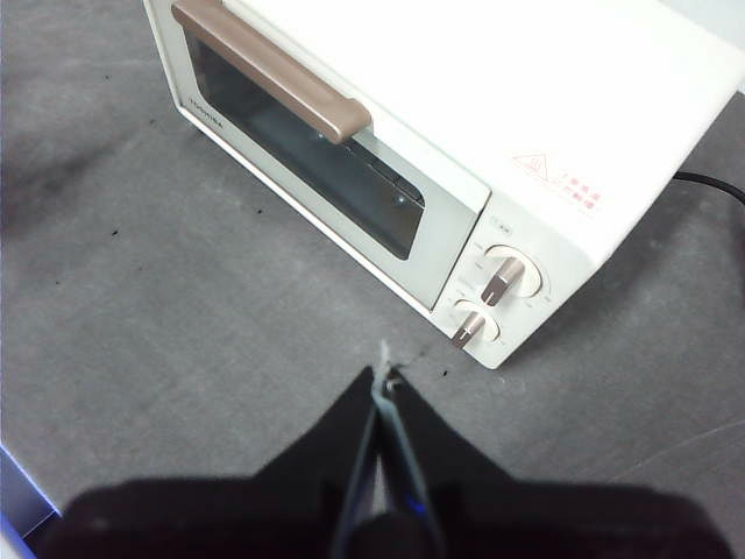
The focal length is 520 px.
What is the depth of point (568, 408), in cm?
42.5
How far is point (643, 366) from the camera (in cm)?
45.0
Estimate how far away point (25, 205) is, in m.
0.443
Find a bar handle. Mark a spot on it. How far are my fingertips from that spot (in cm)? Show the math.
Where the fingertips would meet: pixel (381, 379), depth ≈ 13.4 cm
Bar handle: pixel (334, 115), depth ≈ 28.3 cm
Ahead = object depth − fingertip depth = 28.3 − 13.4 = 14.9 cm
Right of the fingertips ≈ -2.5 cm
Down from the fingertips ≈ -11.3 cm
Straight-line distance = √(ahead² + right² + down²) = √(14.9² + (-2.5)² + (-11.3)²) = 18.9 cm
